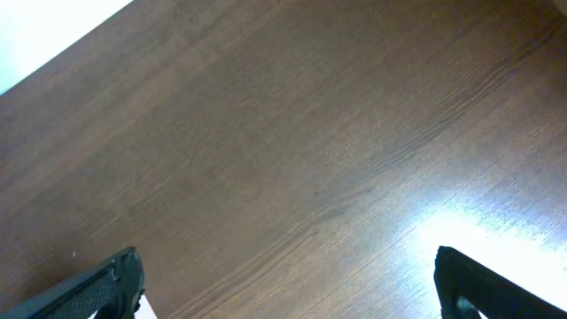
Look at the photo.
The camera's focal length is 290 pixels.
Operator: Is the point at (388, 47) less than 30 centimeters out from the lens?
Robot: No.
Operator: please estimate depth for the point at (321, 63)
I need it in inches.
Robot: 15.9 inches, roughly.
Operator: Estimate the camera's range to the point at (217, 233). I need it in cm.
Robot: Depth: 38.0 centimeters.
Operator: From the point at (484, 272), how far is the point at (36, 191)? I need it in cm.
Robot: Approximately 49.8 centimeters.
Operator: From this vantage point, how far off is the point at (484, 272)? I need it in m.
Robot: 0.074 meters, roughly.
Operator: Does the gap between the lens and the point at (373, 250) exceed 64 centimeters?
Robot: No.
